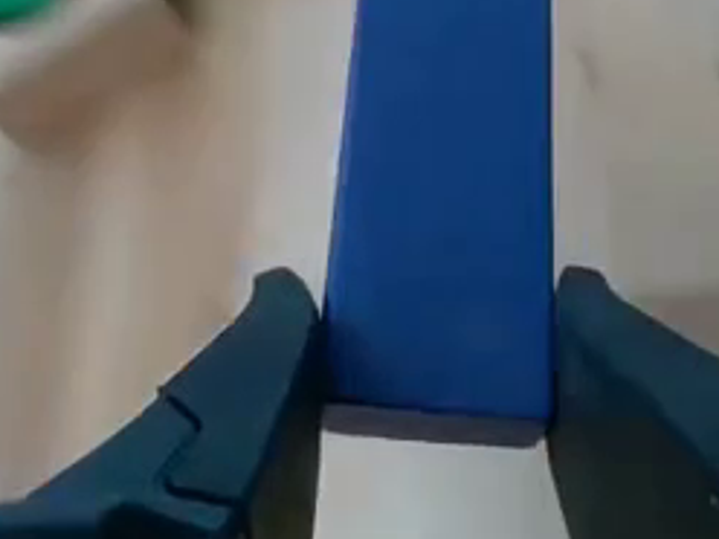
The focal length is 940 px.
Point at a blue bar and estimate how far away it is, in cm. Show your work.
Location: (445, 134)
Endpoints: (343, 149), (549, 154)
Size in pixels = sqrt((549 - 343)^2 + (154 - 149)^2) = 206 px
Physical size ≈ 2.3 cm
Depth = focal length * physical size / size in pixels = 940 * 2.3 / 206 = 10.5 cm
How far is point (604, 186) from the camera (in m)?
0.22
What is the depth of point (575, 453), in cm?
8.9
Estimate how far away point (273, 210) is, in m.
0.24
